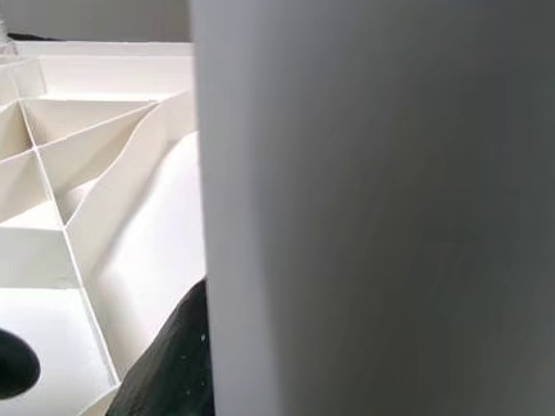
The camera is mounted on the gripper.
> how about the surface at <330, 343>, is it farther than 0.1m from the camera
(Y/N)
N.
> ok so the surface at <459, 263> and the surface at <108, 356>, which one is further away from the camera in this shot
surface at <108, 356>
> In terms of distance from the camera, does the surface at <319, 159> exceed the surface at <48, 132>? (Y/N)
N.
> Could you estimate how far the surface at <324, 364> is from the camera? (in meters) A rough figure will do. Digits only.
0.06
> Does the surface at <10, 274> fall at a range of less than 0.1m from the camera? (Y/N)
N.
